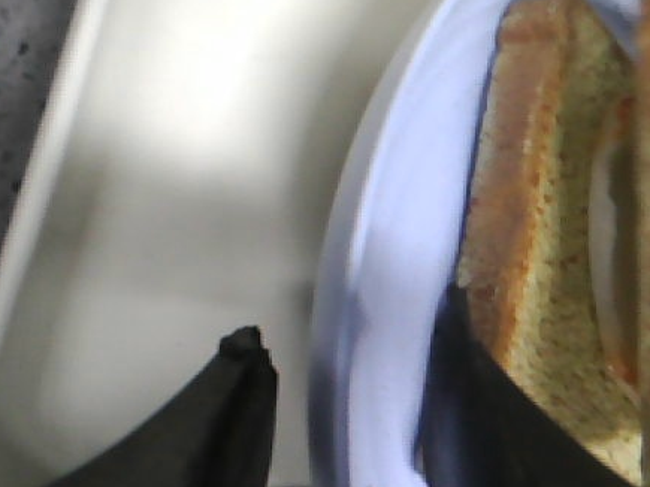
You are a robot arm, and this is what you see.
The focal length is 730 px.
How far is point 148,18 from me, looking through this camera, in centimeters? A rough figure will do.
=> 14
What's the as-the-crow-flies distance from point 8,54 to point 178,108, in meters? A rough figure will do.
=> 0.03
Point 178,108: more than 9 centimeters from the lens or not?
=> Yes.
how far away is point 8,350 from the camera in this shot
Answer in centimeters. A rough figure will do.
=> 12
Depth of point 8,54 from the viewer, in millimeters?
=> 126
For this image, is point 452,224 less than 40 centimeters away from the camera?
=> Yes.
